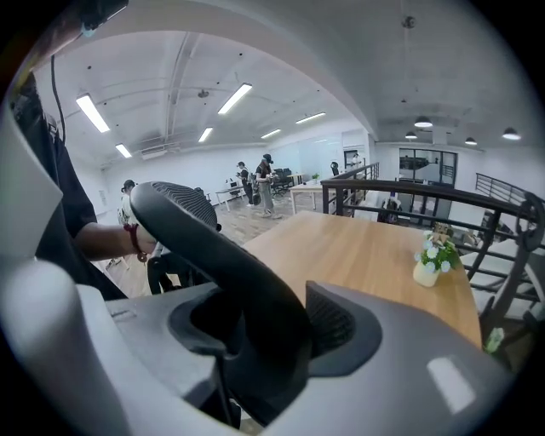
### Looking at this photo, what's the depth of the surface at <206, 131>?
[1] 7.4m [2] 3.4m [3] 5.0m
2

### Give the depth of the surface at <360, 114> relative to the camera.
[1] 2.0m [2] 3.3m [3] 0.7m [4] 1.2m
1

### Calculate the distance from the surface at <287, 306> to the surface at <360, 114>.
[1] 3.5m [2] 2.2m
1

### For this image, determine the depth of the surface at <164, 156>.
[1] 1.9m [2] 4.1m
2

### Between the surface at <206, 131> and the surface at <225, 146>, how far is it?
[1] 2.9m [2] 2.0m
2

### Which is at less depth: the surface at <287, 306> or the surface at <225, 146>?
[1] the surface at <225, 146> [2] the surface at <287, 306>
2

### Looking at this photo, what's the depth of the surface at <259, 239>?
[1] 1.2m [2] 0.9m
2

